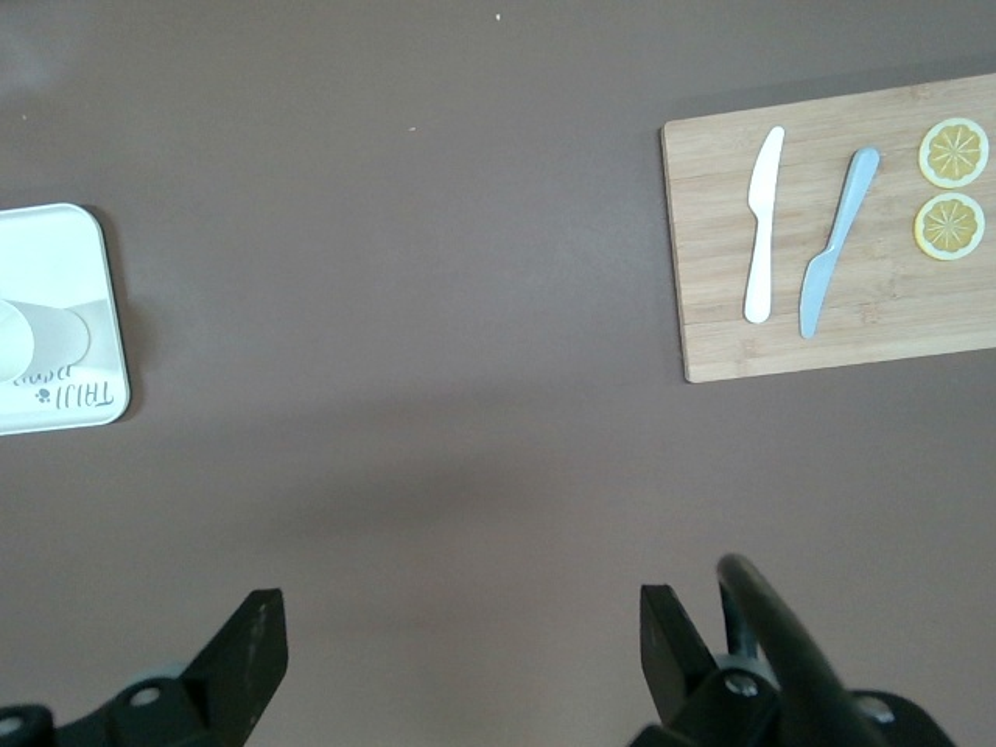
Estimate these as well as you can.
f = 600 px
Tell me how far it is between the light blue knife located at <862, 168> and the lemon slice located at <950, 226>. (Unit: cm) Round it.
10 cm
